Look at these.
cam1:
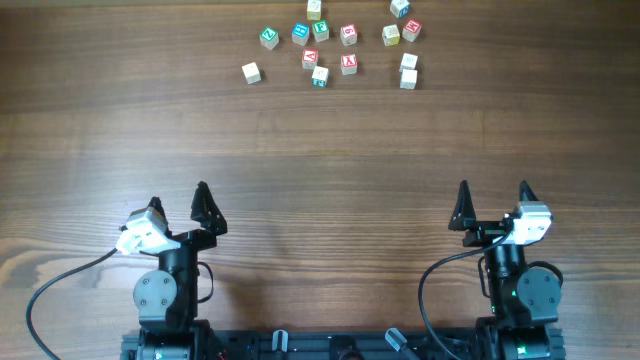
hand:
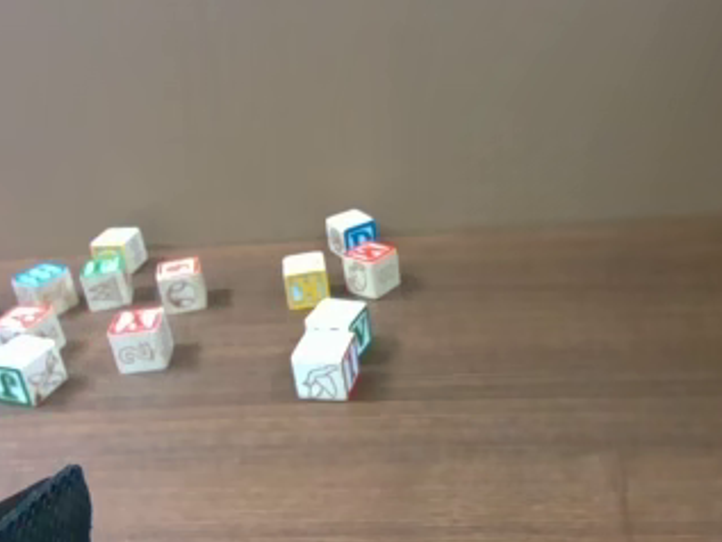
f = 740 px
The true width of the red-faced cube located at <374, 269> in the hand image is 4 centimeters.
